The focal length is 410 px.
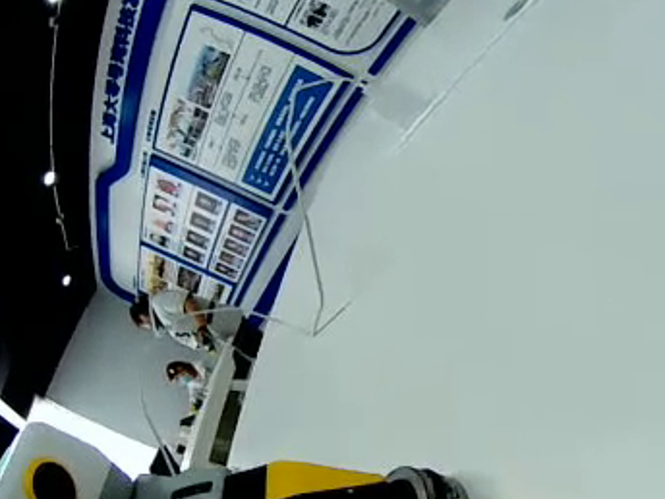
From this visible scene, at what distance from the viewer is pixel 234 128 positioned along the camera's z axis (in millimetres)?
2518

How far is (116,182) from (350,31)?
2.22 m

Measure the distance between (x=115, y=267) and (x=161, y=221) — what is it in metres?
1.12

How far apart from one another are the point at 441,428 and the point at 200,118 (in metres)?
2.69

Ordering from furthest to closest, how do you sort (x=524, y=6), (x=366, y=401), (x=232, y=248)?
(x=232, y=248) > (x=524, y=6) > (x=366, y=401)

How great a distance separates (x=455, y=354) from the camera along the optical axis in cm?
16.8

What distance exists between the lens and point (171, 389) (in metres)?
4.09

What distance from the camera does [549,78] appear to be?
0.674ft

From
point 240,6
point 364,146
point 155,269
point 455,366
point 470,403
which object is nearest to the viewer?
point 470,403

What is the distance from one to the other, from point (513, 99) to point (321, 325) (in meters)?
0.27

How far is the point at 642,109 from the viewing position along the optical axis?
4.76 inches

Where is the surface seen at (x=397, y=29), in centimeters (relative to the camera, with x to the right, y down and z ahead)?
(28.1, -115.7, 190.2)

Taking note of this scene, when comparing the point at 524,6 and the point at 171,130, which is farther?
the point at 171,130

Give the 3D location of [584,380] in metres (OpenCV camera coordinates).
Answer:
(0.072, 0.036, 0.097)

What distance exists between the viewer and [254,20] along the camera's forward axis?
1.96 meters

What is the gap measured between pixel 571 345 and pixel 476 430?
4.8 cm

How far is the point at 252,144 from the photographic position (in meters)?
2.58

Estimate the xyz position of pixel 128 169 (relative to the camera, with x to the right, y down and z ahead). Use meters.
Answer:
(-1.622, -0.684, 2.929)

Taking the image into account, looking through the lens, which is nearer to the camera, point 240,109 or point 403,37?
point 403,37

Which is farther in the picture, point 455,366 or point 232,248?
point 232,248

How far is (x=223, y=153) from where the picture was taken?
267.8cm

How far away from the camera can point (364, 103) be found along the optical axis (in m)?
2.26

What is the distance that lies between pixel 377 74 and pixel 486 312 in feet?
7.20
